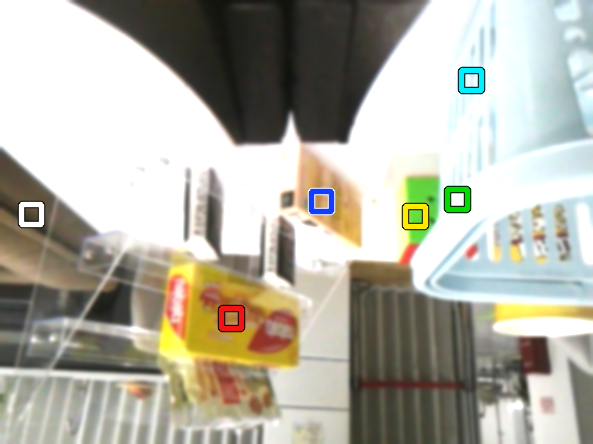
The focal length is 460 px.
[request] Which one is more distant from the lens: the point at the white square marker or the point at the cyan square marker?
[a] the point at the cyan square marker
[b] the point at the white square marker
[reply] [b] the point at the white square marker
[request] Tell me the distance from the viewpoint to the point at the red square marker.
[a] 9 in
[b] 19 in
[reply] [b] 19 in
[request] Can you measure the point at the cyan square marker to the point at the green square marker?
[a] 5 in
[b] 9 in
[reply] [a] 5 in
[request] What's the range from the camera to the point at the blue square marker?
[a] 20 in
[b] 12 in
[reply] [a] 20 in
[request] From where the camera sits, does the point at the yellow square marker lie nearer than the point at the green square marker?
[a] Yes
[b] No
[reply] [b] No
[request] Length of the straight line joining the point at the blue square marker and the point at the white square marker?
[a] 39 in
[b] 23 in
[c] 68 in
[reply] [a] 39 in
